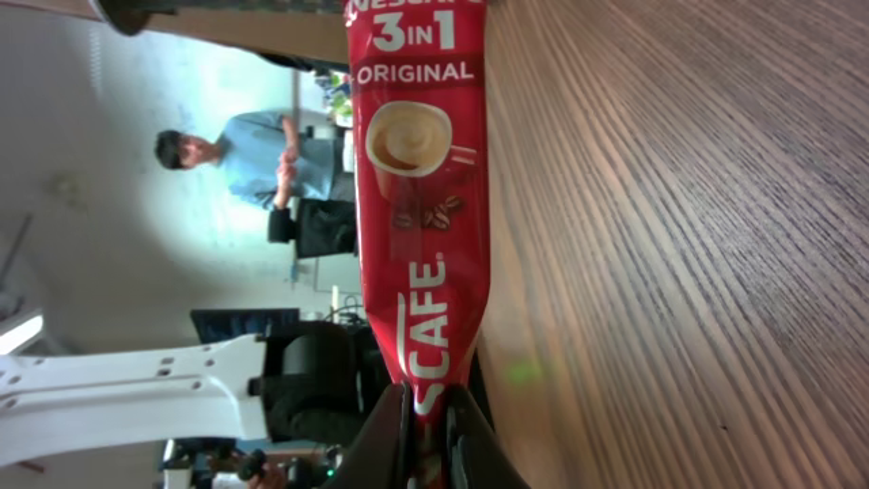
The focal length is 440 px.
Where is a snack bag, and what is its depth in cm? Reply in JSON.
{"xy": [417, 67], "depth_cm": 8.6}
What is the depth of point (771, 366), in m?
0.136
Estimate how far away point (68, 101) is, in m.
2.499
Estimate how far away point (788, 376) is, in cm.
13.2
